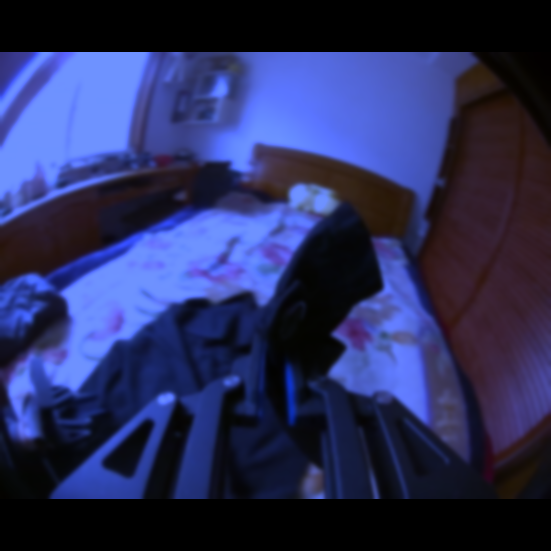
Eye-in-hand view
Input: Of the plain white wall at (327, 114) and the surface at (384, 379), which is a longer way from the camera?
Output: plain white wall at (327, 114)
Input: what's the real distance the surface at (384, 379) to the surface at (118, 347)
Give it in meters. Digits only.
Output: 0.587
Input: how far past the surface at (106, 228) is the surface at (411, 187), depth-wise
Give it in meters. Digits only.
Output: 0.287
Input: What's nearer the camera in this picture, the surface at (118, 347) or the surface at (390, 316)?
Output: surface at (118, 347)
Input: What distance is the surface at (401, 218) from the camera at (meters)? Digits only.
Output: 1.514
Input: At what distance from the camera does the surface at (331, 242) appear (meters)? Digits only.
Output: 0.100
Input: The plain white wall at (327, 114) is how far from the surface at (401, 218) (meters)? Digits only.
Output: 1.104
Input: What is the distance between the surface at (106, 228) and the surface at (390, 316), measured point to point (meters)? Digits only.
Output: 1.680
